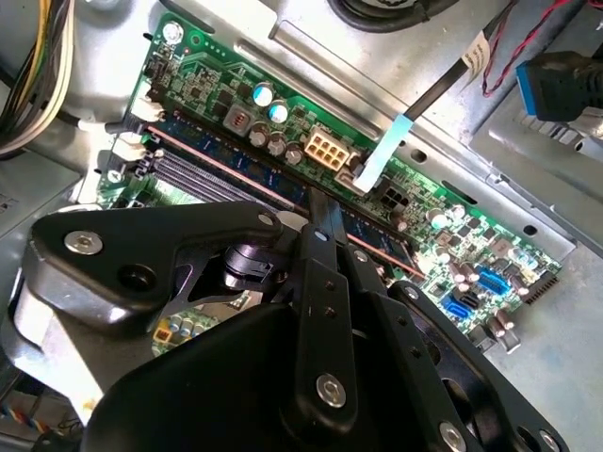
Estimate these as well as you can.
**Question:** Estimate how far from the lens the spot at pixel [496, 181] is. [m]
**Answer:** 0.202 meters

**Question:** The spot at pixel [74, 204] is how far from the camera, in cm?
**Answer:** 19.0 centimeters

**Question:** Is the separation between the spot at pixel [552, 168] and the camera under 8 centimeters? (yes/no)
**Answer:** no

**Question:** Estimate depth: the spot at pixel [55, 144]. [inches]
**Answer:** 7.2 inches

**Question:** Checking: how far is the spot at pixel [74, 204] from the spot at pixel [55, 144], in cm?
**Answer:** 3.1 centimeters

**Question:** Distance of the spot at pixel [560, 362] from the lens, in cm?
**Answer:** 19.9 centimeters

